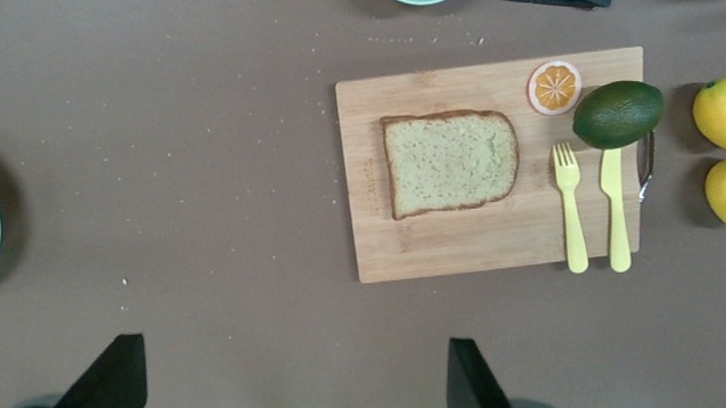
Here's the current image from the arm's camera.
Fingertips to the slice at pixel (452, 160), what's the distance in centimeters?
41.9
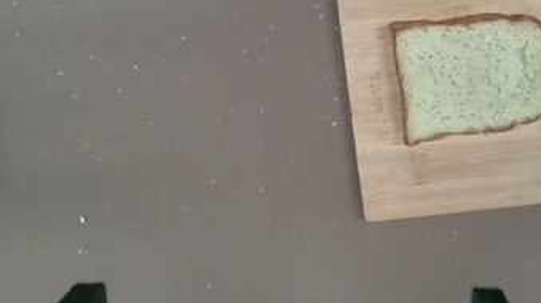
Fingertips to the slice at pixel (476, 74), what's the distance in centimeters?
41.8
